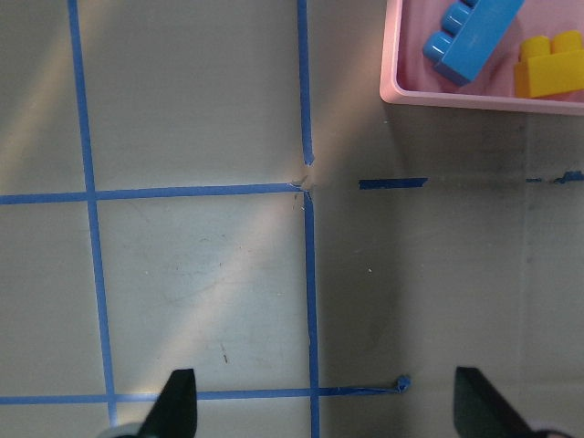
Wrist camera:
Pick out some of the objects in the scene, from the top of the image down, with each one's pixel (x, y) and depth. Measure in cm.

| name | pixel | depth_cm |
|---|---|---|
| blue toy block | [472, 29] | 40.9 |
| yellow toy block | [545, 67] | 41.8 |
| pink plastic bin | [407, 77] | 44.7 |

